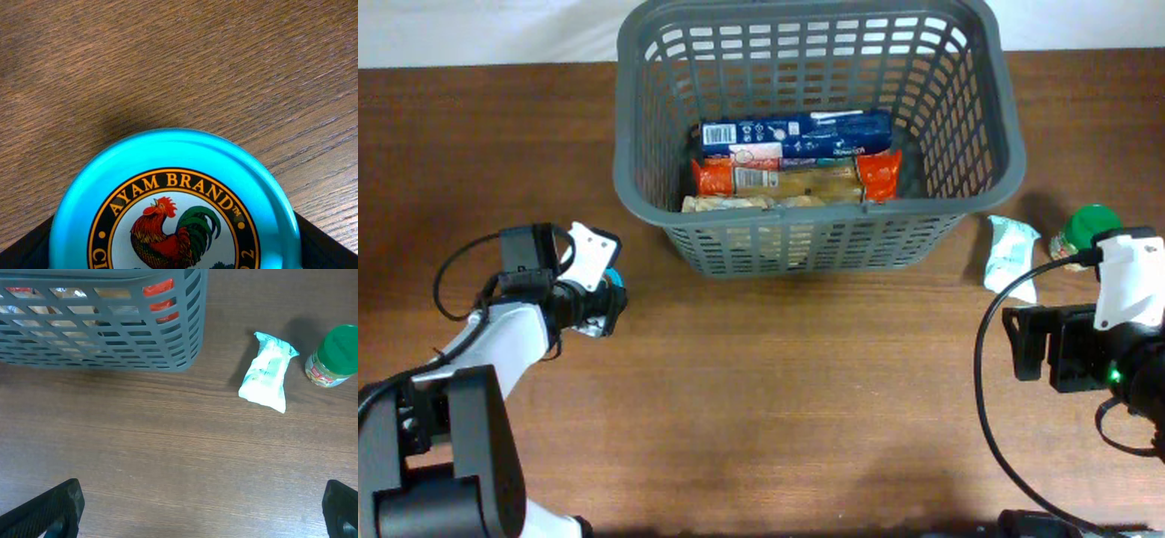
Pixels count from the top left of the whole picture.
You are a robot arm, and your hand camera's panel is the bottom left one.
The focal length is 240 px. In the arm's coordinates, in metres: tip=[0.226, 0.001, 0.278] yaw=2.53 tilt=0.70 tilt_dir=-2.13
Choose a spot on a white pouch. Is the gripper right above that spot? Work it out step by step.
White pouch: at (267, 381)
Going straight down, the gripper lands at: (212, 476)
Gap right in the image ≈ 0.083 m
Gap up in the image ≈ 0.139 m
Image right, in the arm's axes = (cos(yaw), sin(yaw)) = (cos(2.53), sin(2.53)) = (-0.819, 0.574)
Image up, in the arm's axes = (-sin(yaw), cos(yaw)) = (-0.574, -0.819)
Move = gap right * image right + gap up * image up = 0.083 * (-0.819, 0.574) + 0.139 * (-0.574, -0.819) = (-0.148, -0.066) m
New position = tip + move = (0.226, 0.001) + (-0.148, -0.066) = (0.078, -0.065) m
Length of the move = sqrt((-0.148)^2 + (-0.066)^2) = 0.162 m
Lined up (within 0.02 m)? 0.162 >= 0.02, so no
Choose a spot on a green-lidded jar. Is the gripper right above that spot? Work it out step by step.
Green-lidded jar: at (340, 354)
Going straight down, the gripper lands at: (212, 476)
Gap right in the image ≈ 0.173 m
Gap up in the image ≈ 0.159 m
Image right, in the arm's axes = (cos(yaw), sin(yaw)) = (cos(2.53), sin(2.53)) = (-0.819, 0.574)
Image up, in the arm's axes = (-sin(yaw), cos(yaw)) = (-0.574, -0.819)
Move = gap right * image right + gap up * image up = 0.173 * (-0.819, 0.574) + 0.159 * (-0.574, -0.819) = (-0.233, -0.031) m
New position = tip + move = (0.226, 0.001) + (-0.233, -0.031) = (-0.007, -0.030) m
Length of the move = sqrt((-0.233)^2 + (-0.031)^2) = 0.235 m
Lined up (within 0.02 m)? 0.235 >= 0.02, so no
